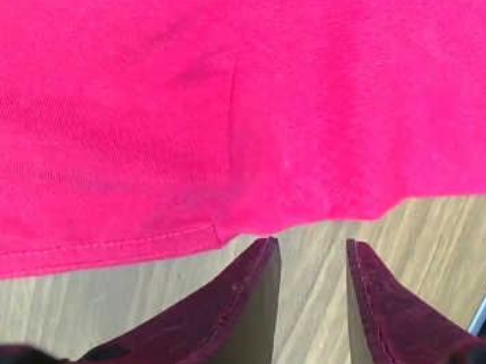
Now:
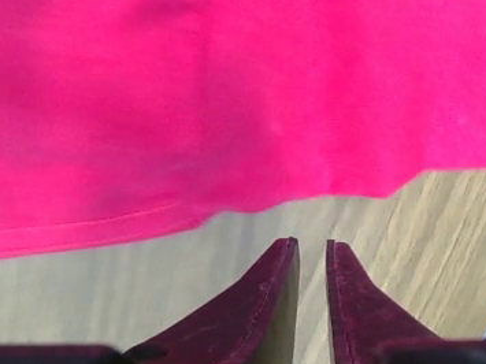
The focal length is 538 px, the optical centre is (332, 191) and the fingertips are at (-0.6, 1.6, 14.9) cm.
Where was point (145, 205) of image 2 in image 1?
[181, 227]
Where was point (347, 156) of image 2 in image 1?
[343, 186]
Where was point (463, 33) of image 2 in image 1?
[432, 88]
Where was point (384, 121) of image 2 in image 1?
[372, 158]
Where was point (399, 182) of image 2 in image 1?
[385, 207]
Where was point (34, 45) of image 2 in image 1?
[103, 102]
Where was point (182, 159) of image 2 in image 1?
[212, 189]
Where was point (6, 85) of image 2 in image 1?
[80, 132]
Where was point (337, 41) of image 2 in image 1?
[335, 96]
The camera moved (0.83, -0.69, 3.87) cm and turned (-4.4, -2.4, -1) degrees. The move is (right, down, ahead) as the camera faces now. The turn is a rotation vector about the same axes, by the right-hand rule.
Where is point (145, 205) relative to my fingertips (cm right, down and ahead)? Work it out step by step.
In image 1: (181, 227)
Lens distortion: small
With the camera's turn undone = (181, 227) rotated by (4.4, 2.4, 1) degrees = (205, 183)
Shift in x = 205 - 145 = 60 px
Pixels from centre = 205 - 332 = -127 px
Depth = (focal length * move right - pixels from centre * move ahead) / shift = (538 * 0.83 - (-127) * 3.87) / 60 = (446.54 - (-491.49)) / 60 = 938.03 / 60 = 15.6 cm
Right of the camera = (x - centre x) * depth / focal length = (145 - 332) * 15.6 / 538 = -5.4 cm
Down from the camera = (y - centre y) * depth / focal length = (205 - 191) * 15.6 / 538 = 0.4 cm
Offset = (right, down, depth) - fingertips = (-5.4, 0.4, 15.6) - (-0.6, 1.6, 14.9) = (-4.8, -1.2, 0.7) cm
Between the fingers? maybe
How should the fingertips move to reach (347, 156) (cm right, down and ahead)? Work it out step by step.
In image 1: (343, 186)
Lens distortion: small
With the camera's turn undone = (343, 186) rotated by (4.4, 2.4, 1) degrees = (366, 145)
Shift in x = 366 - 347 = 19 px
Pixels from centre = 366 - 332 = 34 px
Depth = (focal length * move right - pixels from centre * move ahead) / shift = (538 * 0.83 - 34 * 3.87) / 19 = (446.54 - 131.58) / 19 = 314.96 / 19 = 16.6 cm
Right of the camera = (x - centre x) * depth / focal length = (347 - 332) * 16.6 / 538 = 0.5 cm
Down from the camera = (y - centre y) * depth / focal length = (156 - 191) * 16.6 / 538 = -1.1 cm
Offset = (right, down, depth) - fingertips = (0.5, -1.1, 16.6) - (-0.6, 1.6, 14.9) = (1.1, -2.7, 1.7) cm
Between the fingers? no
